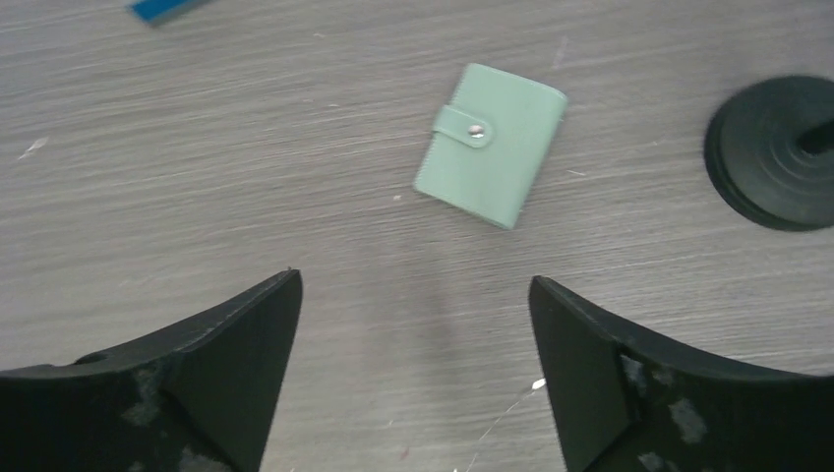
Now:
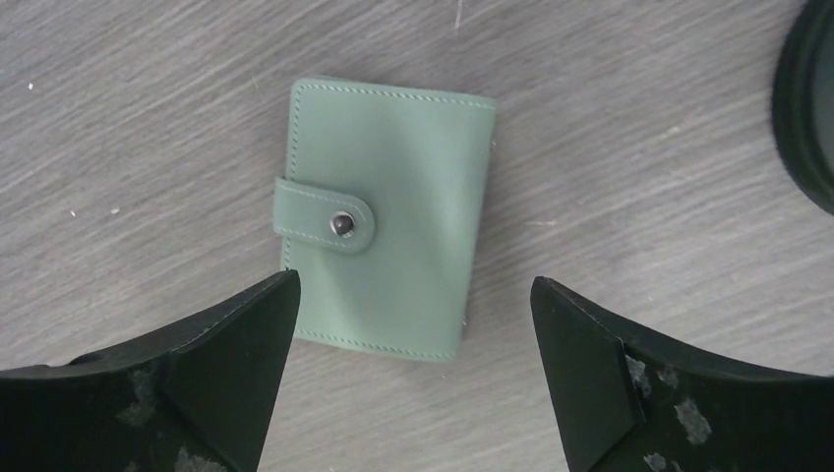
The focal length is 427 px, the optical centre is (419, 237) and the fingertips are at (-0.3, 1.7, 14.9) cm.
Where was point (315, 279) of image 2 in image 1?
[447, 157]
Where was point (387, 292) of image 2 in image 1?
[486, 175]
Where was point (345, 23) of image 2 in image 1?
[497, 50]
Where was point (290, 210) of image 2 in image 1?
[446, 118]
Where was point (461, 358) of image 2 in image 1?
[510, 239]
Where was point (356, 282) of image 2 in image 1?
[471, 165]
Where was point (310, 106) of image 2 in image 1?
[473, 75]
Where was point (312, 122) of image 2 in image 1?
[472, 82]
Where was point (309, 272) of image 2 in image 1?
[442, 154]
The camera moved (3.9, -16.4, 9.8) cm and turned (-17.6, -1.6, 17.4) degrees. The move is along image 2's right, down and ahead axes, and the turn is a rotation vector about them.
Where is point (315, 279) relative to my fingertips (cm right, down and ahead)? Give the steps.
Same point in image 1: (447, 157)
Lens distortion: small
Without the rotation = (447, 157) rotated by (17.6, 1.6, -17.4) degrees = (413, 2)
Disparity in y = 2 - 279 = -277 px
Pixels from centre = 2 - 237 = -235 px
Depth = (focal length × move down - pixels from centre × move ahead) / disparity = (427 × (-16.4) - (-235) × 9.8) / (-277) = (-7002.8 - (-2303)) / (-277) = -4699.8 / (-277) = 17.0 cm
Right of the camera = (x - centre x) × depth / focal length = (315 - 419) × 17.0 / 427 = -4.1 cm
Down from the camera = (y - centre y) × depth / focal length = (279 - 237) × 17.0 / 427 = 1.7 cm
Offset = (right, down, depth) - fingertips = (-4.1, 1.7, 17.0) - (-0.3, 1.7, 14.9) = (-3.8, 0.0, 2.1) cm
If I closed now, would that point be between the fingertips? maybe
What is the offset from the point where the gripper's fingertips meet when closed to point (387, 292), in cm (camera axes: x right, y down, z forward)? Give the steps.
Same point in image 1: (486, 175)
Lens distortion: small
Without the rotation = (486, 175) rotated by (17.6, 1.6, -17.4) degrees = (461, 9)
Disparity in y = 9 - 292 = -283 px
Pixels from centre = 9 - 237 = -228 px
Depth = (focal length × move down - pixels from centre × move ahead) / disparity = (427 × (-16.4) - (-228) × 9.8) / (-283) = (-7002.8 - (-2234.4)) / (-283) = -4768.4 / (-283) = 16.8 cm
Right of the camera = (x - centre x) × depth / focal length = (387 - 419) × 16.8 / 427 = -1.3 cm
Down from the camera = (y - centre y) × depth / focal length = (292 - 237) × 16.8 / 427 = 2.2 cm
Offset = (right, down, depth) - fingertips = (-1.3, 2.2, 16.8) - (-0.3, 1.7, 14.9) = (-1.0, 0.5, 1.9) cm
If I closed now, would that point be between the fingertips? no
